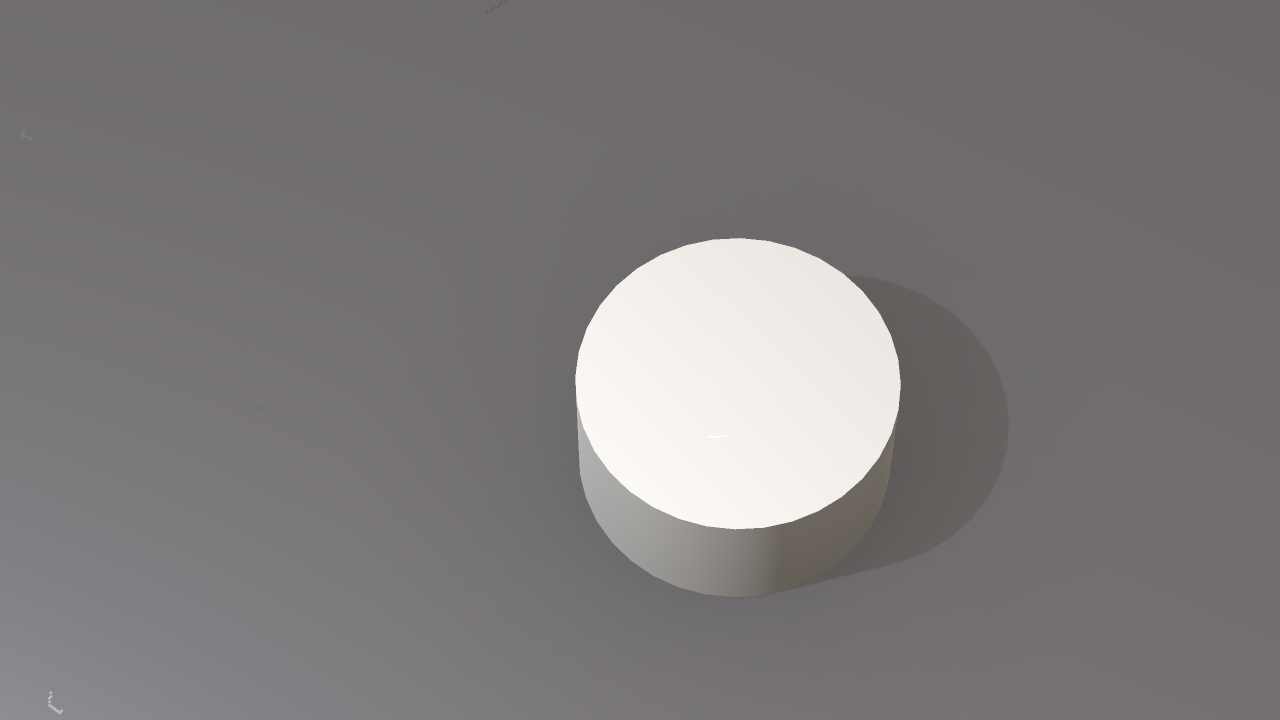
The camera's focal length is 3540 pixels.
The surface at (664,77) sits 629 millimeters from the camera.
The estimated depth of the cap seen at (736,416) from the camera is 568 millimeters.
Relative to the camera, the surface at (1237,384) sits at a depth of 601 millimeters.
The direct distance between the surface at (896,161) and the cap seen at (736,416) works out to 75 millimeters.
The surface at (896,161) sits 621 millimeters from the camera.
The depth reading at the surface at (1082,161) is 621 millimeters.
